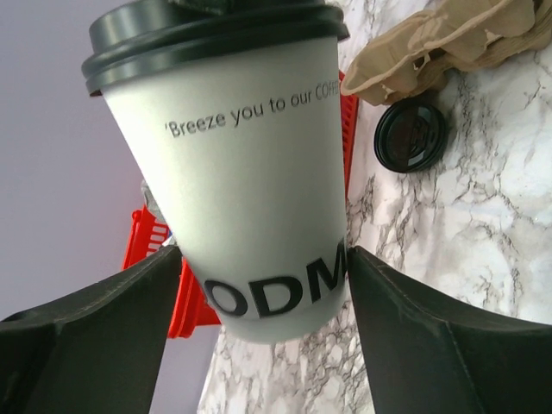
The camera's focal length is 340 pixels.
What width must the gripper clear to close on the black lid at (x=410, y=131)?
(A) 194 millimeters (B) 44 millimeters (C) 92 millimeters
=> (C)
From the camera's point of view, is the black lid at (x=410, y=131) or the cup at (x=222, y=103) farther away?
(A) the cup (B) the black lid
=> (B)
